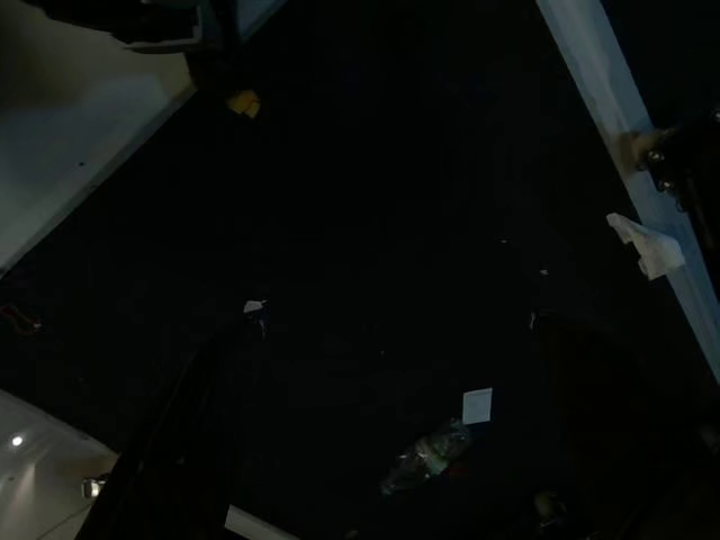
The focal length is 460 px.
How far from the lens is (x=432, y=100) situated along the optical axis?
13.35 inches

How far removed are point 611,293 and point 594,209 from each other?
10.4 cm

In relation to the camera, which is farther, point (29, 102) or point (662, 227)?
point (662, 227)

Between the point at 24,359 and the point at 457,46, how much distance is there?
46.2cm

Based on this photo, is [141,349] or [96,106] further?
[141,349]

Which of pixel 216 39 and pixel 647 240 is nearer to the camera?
pixel 216 39

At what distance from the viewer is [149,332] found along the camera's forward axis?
1.385 feet

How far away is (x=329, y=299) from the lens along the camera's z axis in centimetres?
42.6

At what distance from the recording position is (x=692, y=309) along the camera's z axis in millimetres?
483

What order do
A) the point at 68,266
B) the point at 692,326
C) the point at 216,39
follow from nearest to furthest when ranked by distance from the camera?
the point at 216,39
the point at 68,266
the point at 692,326

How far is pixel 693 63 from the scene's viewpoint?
344 mm

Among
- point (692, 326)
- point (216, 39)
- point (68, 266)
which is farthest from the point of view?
point (692, 326)

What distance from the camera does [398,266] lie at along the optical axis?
414 millimetres

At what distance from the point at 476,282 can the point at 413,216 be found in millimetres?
98

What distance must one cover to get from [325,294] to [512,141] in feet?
0.675

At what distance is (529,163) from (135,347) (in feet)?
1.273

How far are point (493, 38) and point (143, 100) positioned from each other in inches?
9.81

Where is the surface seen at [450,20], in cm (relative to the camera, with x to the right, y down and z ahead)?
(6.1, -16.7, 31.2)

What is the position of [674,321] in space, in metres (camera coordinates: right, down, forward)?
(0.336, 0.061, 0.489)

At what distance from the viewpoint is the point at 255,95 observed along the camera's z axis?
0.324 metres

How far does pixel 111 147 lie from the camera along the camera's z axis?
13.18 inches

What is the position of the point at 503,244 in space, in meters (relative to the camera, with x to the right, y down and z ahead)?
(0.129, -0.018, 0.413)

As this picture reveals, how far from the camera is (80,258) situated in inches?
14.84
